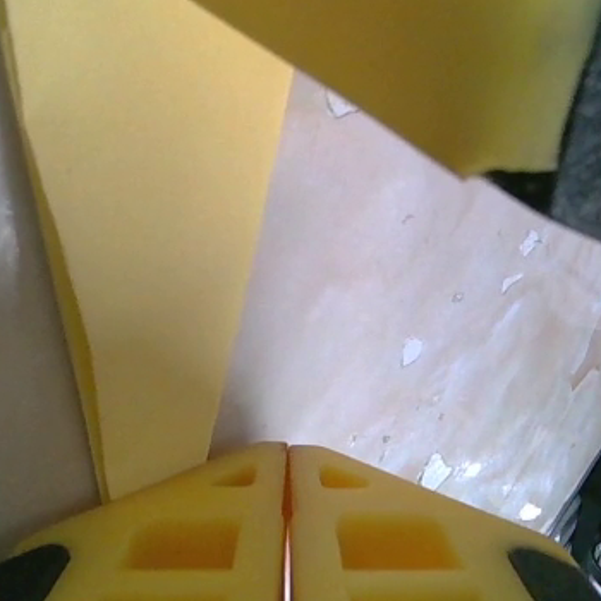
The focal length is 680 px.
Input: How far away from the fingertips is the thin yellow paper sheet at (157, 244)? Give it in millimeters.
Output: 43
